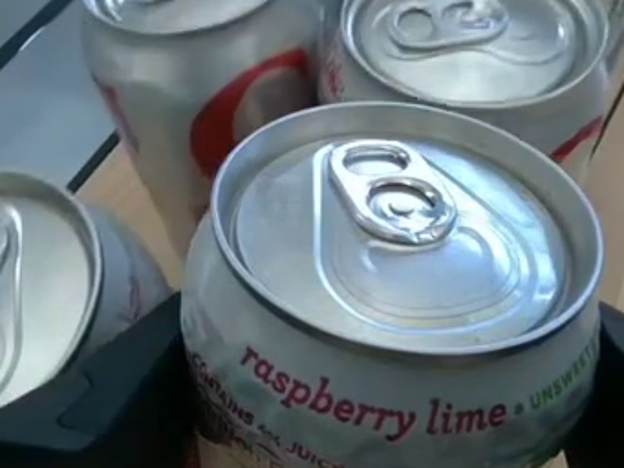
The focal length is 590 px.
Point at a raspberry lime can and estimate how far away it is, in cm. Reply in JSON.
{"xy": [394, 337], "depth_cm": 7.1}
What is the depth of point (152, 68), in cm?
14.0
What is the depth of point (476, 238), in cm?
8.2
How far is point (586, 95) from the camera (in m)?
0.117
